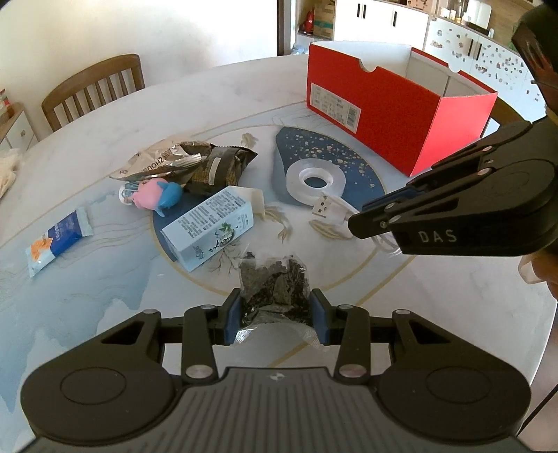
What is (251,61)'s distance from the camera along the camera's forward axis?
1.764 ft

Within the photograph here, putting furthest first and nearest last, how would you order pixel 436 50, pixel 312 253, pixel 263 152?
pixel 436 50
pixel 263 152
pixel 312 253

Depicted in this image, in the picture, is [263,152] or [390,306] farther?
[263,152]

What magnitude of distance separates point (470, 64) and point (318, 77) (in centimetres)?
178.3

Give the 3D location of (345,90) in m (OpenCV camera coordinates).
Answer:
(0.088, -0.180, 0.289)

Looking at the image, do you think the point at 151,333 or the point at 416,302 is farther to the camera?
the point at 416,302

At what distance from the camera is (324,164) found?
26.0cm

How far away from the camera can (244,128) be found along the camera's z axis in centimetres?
33.2

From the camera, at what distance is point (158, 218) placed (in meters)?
0.23

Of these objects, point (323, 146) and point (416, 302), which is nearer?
point (416, 302)

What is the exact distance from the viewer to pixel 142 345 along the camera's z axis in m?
0.07

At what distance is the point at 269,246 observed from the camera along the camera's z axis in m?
0.21

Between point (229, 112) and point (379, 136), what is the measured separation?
224 mm

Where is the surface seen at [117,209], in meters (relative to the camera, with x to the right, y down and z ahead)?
(-0.171, -0.024, 0.243)

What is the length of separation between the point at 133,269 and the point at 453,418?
232mm

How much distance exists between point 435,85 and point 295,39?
284.1cm

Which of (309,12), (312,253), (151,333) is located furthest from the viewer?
(309,12)

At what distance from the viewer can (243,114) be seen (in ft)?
1.17

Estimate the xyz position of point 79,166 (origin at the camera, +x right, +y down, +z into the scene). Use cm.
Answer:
(-29.3, -9.8, 29.7)

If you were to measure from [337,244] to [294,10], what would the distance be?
3122 millimetres

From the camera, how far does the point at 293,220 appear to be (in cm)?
23.3

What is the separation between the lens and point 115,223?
0.23 meters

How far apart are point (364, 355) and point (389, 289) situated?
141 mm
